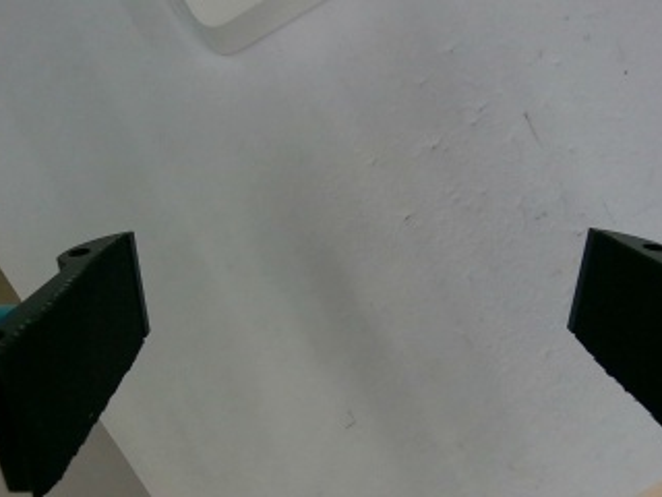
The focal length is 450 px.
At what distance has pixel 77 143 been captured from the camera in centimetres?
19.0

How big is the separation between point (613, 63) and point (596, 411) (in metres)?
0.16

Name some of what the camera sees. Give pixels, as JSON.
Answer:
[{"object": "strip", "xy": [243, 19]}]

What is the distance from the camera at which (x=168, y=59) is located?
190mm

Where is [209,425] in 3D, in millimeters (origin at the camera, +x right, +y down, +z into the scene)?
(-55, 81, 203)

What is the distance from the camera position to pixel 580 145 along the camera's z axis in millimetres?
204

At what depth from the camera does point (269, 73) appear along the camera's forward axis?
193 mm

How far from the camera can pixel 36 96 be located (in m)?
0.19

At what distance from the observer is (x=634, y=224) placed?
20.8 centimetres

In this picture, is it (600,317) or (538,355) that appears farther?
(538,355)

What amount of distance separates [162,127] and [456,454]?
0.20m

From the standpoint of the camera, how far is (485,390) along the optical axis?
0.21m

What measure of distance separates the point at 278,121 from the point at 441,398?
0.476 feet

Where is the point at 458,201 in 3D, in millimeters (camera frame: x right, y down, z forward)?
(56, -21, 202)

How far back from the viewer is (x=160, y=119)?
0.630ft

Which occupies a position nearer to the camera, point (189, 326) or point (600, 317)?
point (600, 317)

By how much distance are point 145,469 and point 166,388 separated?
40 mm
